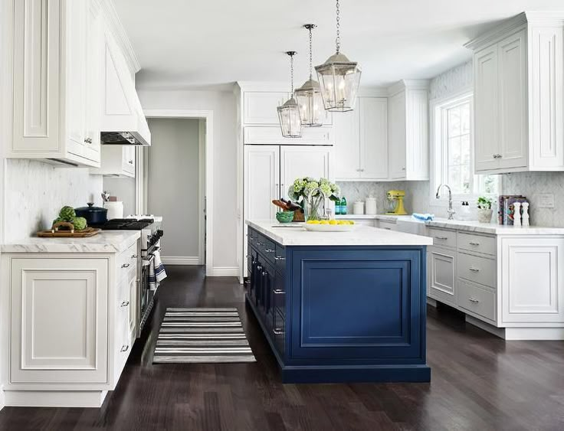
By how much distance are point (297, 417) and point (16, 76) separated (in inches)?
89.4

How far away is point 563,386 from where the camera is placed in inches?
124

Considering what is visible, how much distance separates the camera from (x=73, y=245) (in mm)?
2795

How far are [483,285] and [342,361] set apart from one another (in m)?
1.87

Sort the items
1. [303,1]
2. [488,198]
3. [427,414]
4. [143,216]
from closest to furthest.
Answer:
[427,414] < [303,1] < [488,198] < [143,216]

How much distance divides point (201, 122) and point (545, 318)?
6393 millimetres

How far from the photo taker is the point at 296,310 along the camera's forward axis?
3174 millimetres

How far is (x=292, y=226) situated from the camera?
4.47m

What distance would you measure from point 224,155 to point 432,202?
9.48 feet

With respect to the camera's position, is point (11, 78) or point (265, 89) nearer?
point (11, 78)

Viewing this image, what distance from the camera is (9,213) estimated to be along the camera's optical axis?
295 cm

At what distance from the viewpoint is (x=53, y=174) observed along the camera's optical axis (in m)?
3.78

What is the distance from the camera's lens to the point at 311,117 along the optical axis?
4.34 metres

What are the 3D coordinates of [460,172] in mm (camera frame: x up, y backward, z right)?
(496, -6246, 2067)

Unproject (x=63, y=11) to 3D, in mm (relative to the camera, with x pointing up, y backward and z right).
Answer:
(1084, -2863, -1159)

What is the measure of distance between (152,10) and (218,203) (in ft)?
11.4

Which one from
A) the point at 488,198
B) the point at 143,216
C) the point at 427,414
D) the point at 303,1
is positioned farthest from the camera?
the point at 143,216

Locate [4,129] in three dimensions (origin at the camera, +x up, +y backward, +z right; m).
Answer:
(0.45, -2.81, -1.45)

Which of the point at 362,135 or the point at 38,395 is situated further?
the point at 362,135

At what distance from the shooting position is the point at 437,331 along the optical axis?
4.47 metres

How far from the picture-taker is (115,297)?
2.89 meters

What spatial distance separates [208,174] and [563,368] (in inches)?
203

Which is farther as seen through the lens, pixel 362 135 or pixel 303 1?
pixel 362 135
